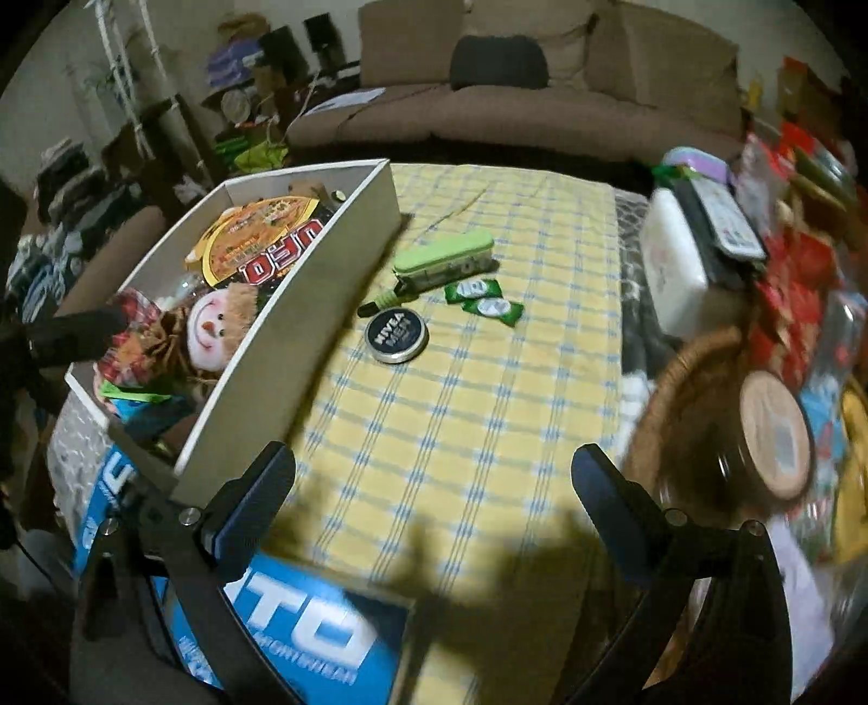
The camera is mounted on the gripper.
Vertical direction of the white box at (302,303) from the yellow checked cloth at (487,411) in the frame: up
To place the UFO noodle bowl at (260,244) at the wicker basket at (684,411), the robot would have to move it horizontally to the right in the image.
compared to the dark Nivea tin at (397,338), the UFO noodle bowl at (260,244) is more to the left in this shot.
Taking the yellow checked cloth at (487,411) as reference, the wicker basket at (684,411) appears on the right side in the photo.
